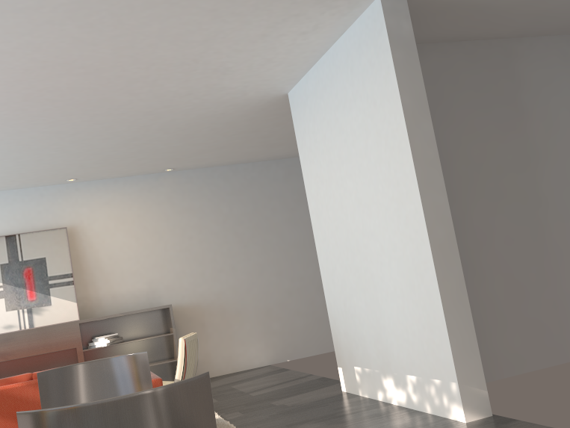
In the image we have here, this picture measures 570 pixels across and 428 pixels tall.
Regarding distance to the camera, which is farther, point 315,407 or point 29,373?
point 315,407

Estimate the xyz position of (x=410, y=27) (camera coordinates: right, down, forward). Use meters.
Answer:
(0.94, -1.40, 4.98)

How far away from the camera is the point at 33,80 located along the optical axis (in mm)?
5382

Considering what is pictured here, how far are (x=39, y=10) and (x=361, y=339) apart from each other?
12.6 feet

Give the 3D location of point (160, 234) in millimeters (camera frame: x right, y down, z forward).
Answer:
(-1858, 313, 9900)

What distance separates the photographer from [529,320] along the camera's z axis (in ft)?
20.1

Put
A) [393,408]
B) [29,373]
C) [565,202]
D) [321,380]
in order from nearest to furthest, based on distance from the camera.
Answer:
1. [29,373]
2. [393,408]
3. [565,202]
4. [321,380]

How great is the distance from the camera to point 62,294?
9.06 meters

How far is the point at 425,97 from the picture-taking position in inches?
194

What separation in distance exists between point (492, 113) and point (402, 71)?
1.83 m

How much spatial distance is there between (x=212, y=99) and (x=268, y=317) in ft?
14.5

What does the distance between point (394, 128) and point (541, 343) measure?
2630 millimetres

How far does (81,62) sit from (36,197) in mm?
4777

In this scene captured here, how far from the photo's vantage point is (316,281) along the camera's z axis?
10520 millimetres

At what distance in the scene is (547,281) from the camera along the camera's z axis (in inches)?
246

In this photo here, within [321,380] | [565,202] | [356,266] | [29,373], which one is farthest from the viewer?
[321,380]

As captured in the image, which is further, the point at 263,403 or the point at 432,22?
the point at 263,403

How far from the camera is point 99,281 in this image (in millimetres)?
9528

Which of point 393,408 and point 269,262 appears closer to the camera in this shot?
point 393,408

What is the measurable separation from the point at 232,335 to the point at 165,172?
2679 mm

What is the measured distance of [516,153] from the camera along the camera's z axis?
20.9 ft

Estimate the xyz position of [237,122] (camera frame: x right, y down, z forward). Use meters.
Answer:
(-0.57, -1.09, 7.90)

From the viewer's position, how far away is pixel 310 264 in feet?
34.6
